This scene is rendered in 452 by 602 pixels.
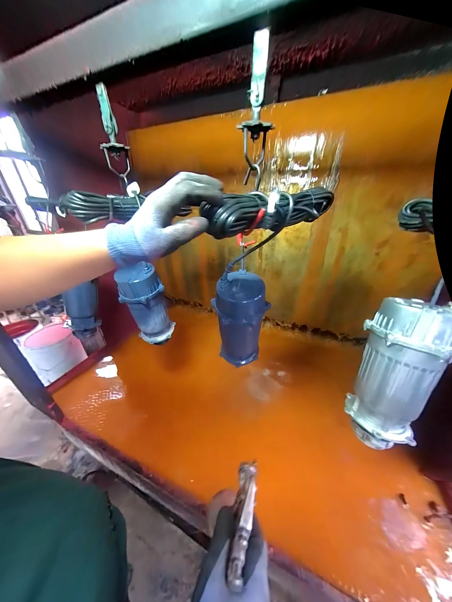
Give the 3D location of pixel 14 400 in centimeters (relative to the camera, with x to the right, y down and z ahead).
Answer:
(-185.1, 87.4, 168.5)

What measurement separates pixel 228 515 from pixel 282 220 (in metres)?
0.482

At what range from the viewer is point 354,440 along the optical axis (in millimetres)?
950

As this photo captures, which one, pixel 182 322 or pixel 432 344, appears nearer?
pixel 432 344

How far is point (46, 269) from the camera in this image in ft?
0.919

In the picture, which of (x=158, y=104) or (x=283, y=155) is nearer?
(x=283, y=155)

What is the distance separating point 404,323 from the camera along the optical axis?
408 mm

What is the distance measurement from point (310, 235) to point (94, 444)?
1523mm

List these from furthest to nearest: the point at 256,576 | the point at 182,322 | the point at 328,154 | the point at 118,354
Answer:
the point at 182,322 > the point at 118,354 > the point at 328,154 > the point at 256,576

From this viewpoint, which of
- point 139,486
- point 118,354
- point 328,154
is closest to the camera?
point 328,154

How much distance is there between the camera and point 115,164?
0.556 meters

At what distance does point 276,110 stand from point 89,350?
6.675 feet

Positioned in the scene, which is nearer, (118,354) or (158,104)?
(158,104)

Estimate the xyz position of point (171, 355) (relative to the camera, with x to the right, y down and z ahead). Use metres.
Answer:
(-0.411, 0.411, 1.458)

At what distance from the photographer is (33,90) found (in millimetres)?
506

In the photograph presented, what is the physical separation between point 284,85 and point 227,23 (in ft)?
2.931

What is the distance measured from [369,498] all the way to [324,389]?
47.5 cm

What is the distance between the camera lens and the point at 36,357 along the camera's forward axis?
50.37 inches

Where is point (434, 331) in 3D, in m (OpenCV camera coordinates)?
(0.403, 0.060, 0.373)

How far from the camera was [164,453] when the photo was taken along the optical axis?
97.2 centimetres

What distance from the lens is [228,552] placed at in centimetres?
23.2

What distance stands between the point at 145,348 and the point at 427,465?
166.8cm

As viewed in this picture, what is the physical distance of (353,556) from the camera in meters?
0.660
